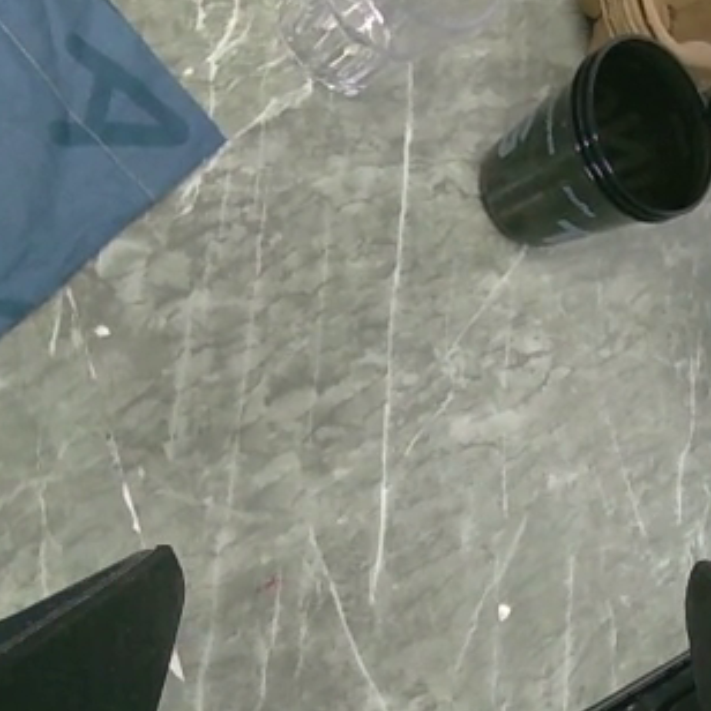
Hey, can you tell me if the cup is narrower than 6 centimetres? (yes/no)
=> no
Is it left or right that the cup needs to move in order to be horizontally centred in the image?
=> left
